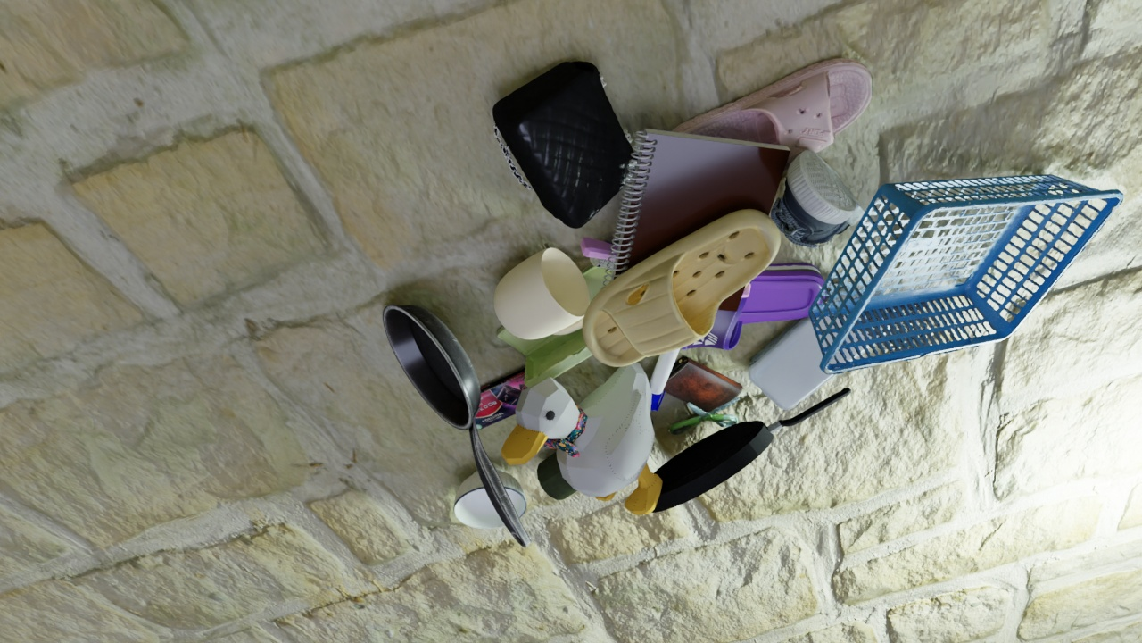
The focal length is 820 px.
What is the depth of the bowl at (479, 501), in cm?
133.6
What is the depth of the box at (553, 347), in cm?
109.1
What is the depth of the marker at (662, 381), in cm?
119.4
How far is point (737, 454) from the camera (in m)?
1.219
